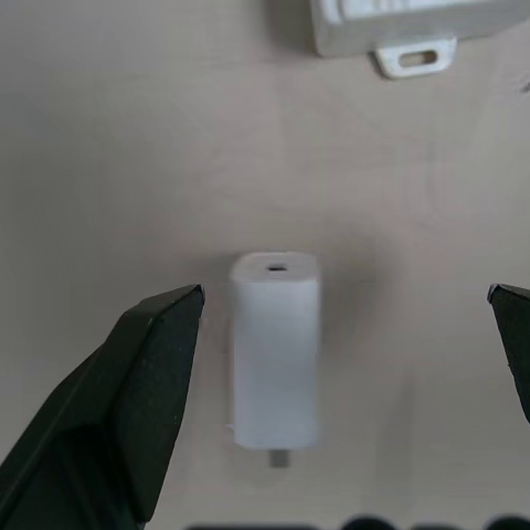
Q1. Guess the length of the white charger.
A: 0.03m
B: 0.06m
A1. B: 0.06m

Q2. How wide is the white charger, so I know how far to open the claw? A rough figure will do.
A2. 0.02m

